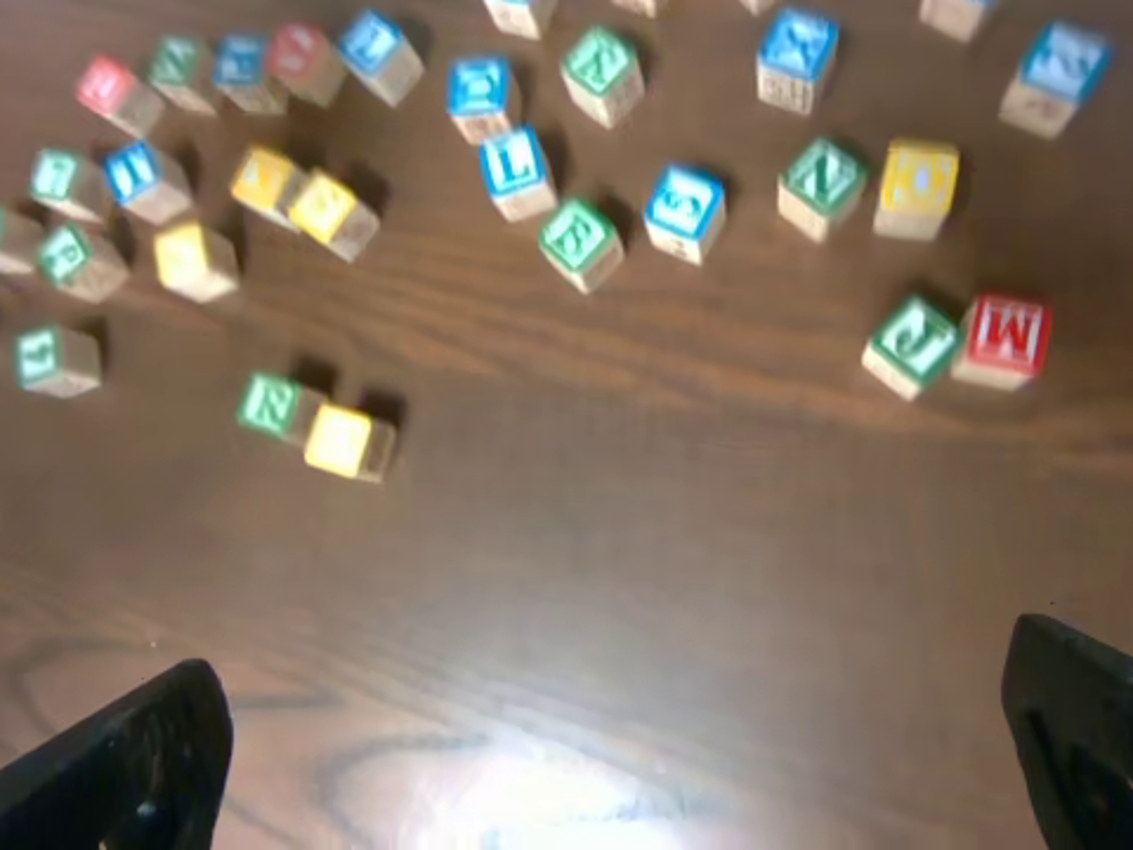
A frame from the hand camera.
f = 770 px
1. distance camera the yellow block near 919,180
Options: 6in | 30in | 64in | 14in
14in
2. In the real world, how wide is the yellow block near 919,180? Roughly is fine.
1in
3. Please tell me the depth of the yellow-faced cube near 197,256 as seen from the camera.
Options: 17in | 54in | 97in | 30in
17in
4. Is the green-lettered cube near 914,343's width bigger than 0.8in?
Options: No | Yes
Yes
